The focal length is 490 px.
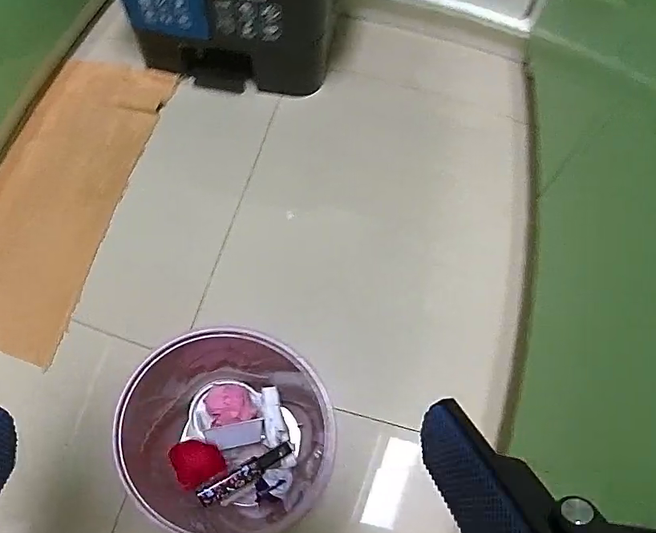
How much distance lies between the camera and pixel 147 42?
31.54 inches

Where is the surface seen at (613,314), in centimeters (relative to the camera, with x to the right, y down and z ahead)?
(29.3, 4.6, 43.7)

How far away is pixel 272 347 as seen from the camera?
473mm

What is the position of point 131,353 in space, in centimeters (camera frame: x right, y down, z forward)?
(-27.6, 12.6, 65.2)

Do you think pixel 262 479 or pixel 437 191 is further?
pixel 437 191

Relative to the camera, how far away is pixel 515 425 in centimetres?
60.5

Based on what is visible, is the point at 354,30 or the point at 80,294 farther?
the point at 354,30

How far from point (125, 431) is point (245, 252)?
0.355 m

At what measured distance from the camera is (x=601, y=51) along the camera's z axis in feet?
1.782

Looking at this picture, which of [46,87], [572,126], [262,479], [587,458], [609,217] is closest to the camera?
[587,458]

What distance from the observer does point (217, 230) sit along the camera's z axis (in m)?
0.741

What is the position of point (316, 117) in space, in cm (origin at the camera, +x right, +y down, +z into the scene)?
(-1.4, -26.2, 84.6)

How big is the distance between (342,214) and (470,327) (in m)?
0.262

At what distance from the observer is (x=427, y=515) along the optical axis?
599 millimetres

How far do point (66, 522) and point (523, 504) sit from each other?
0.679m

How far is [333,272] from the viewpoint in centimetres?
72.9

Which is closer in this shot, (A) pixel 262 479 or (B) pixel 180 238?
(A) pixel 262 479

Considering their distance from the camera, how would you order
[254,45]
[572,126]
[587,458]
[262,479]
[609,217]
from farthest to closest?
1. [254,45]
2. [572,126]
3. [262,479]
4. [609,217]
5. [587,458]

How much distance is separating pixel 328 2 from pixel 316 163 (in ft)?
0.887

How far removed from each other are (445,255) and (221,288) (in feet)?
1.135

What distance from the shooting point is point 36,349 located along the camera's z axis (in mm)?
637

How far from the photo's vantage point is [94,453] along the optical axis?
0.589 metres

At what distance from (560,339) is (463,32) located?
688mm
